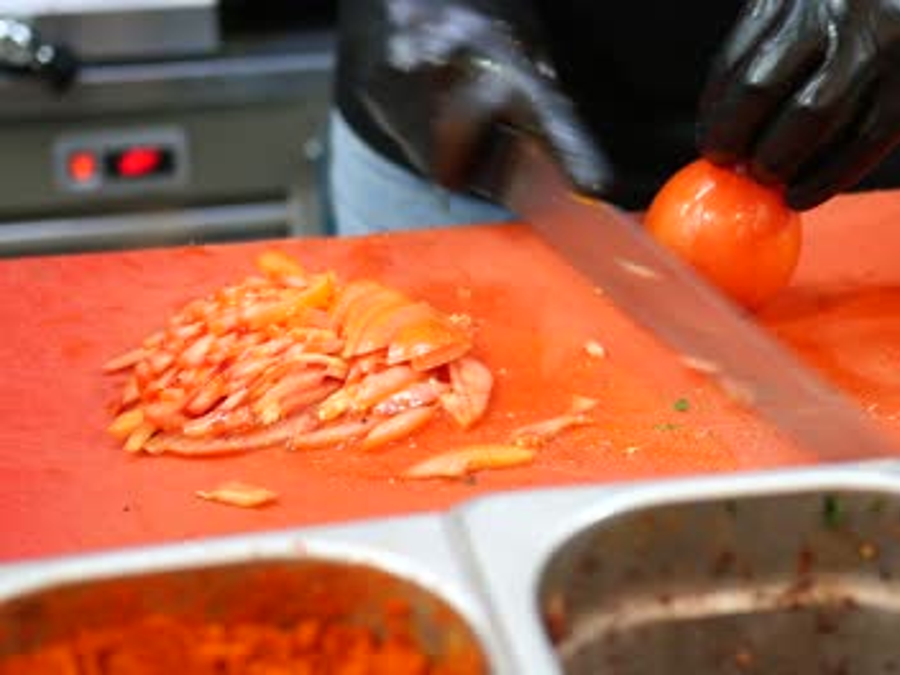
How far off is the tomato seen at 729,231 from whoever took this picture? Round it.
Approx. 120 cm
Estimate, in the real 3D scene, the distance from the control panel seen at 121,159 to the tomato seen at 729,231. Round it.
Approx. 59 cm
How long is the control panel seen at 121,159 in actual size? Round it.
Approx. 8 cm
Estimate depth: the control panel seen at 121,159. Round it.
Approx. 167 cm
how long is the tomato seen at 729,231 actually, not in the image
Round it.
Approx. 7 cm
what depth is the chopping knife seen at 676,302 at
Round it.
Approx. 118 cm
